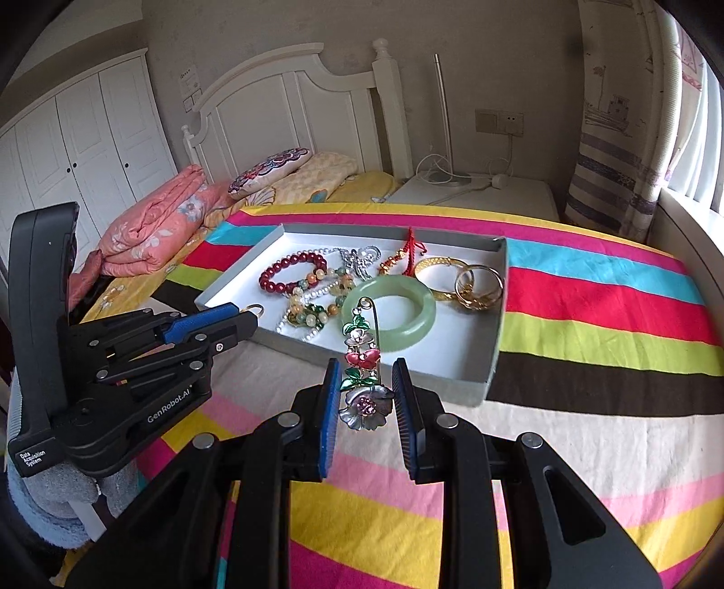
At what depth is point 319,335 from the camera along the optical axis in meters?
0.239

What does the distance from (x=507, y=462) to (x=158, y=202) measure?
1.321 metres

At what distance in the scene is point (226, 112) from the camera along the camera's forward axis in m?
1.164

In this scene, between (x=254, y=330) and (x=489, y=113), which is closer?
(x=254, y=330)

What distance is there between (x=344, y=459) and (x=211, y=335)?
0.368ft

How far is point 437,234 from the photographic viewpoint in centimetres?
28.3

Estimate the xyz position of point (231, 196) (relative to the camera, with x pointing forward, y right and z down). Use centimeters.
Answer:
(101.3, -55.2, -42.5)

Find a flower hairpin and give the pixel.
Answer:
(364, 363)

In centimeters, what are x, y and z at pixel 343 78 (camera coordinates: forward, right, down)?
(83.7, -8.3, -86.0)

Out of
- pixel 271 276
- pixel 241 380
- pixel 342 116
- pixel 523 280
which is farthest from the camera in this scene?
pixel 342 116

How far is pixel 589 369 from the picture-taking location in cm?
15.9

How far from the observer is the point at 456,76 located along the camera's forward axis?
0.701 meters

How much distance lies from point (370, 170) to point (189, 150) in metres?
1.421

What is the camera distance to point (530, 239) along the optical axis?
29.6 cm

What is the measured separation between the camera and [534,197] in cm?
69.8

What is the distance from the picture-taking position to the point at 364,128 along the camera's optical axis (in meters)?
0.967

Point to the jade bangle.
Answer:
(389, 313)

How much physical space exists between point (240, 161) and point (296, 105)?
1.851ft

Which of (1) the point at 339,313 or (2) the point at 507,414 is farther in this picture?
(1) the point at 339,313
